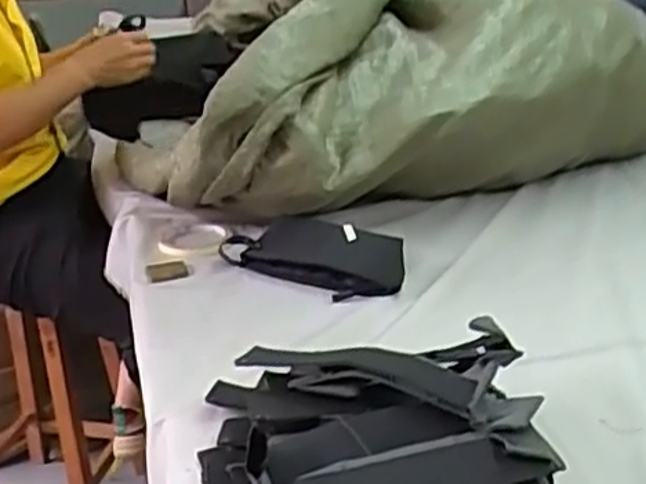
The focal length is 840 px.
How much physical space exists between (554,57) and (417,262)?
41.1 cm

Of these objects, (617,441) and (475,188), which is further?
(475,188)

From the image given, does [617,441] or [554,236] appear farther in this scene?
[554,236]

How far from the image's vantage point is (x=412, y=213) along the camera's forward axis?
3.871 ft

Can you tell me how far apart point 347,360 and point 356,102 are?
62.0 centimetres

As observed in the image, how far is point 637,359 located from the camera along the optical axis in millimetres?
763

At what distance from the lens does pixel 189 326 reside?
840 mm

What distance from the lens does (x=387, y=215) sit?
1171 mm

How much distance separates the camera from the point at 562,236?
3.511 ft

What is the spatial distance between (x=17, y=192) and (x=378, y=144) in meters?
0.64

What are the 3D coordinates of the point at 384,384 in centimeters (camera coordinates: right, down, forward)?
(4.5, 10.4, 60.9)

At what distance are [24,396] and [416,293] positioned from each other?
1.14m

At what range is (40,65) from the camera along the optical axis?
4.627ft

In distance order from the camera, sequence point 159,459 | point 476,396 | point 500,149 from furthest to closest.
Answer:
point 500,149
point 159,459
point 476,396

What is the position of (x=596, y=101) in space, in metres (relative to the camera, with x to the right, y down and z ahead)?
(0.403, -0.207, 1.236)

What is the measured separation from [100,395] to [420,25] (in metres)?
0.98

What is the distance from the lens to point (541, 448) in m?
0.56

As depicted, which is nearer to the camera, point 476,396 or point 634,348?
point 476,396

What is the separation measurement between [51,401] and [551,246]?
46.72 inches

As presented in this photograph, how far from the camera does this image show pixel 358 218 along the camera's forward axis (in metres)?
1.16

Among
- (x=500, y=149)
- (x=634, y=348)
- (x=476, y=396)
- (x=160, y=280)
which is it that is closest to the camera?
(x=476, y=396)

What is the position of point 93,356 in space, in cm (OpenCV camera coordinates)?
(-44.9, 22.4, 162.8)

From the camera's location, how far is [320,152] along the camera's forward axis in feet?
3.39
